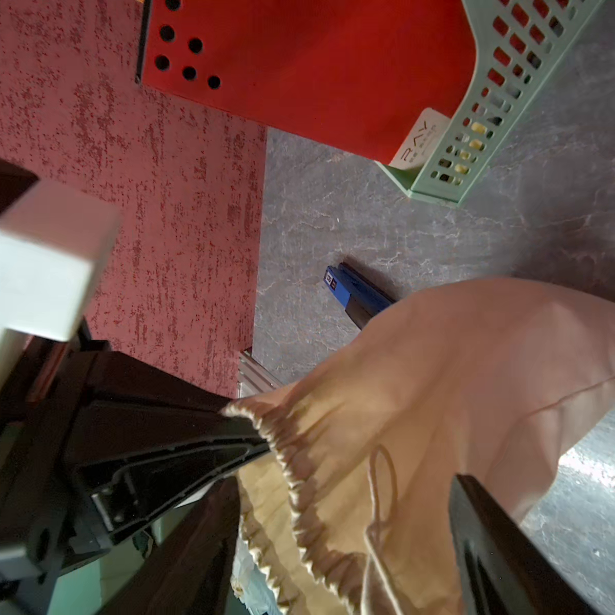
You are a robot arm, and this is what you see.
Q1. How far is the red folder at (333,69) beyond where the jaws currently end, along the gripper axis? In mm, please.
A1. About 220 millimetres

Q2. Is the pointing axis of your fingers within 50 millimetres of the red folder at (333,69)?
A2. No

